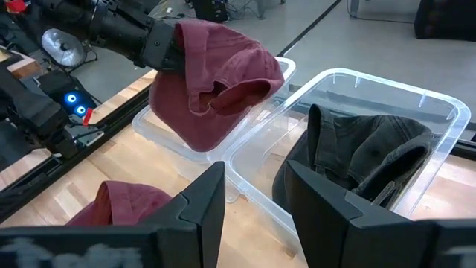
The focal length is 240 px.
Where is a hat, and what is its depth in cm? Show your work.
Location: (202, 101)
Opposite edges: (165, 122), (246, 36)
Size in pixels = √((246 - 165)² + (122 - 36)²) = 118 px
Real size ≈ 14.5 cm
Distance from the camera = focal length × real size / size in pixels = 240 × 14.5 / 118 = 29.5 cm
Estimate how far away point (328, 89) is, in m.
0.383
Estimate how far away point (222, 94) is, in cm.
27.5
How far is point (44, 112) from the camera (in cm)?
48.9
